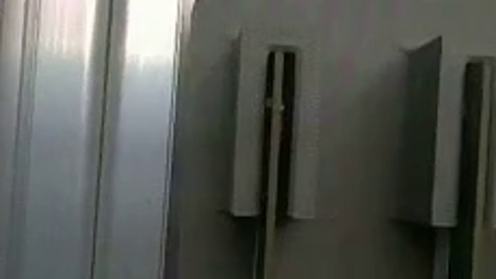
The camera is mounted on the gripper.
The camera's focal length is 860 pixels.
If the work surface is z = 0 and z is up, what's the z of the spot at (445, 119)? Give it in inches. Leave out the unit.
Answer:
1.1
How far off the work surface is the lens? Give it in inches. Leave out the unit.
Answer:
7.2
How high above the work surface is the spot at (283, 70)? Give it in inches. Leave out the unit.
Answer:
1.0
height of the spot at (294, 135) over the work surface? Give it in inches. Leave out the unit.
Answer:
1.1
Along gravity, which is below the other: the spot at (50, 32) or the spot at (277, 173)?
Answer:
spot at (50, 32)
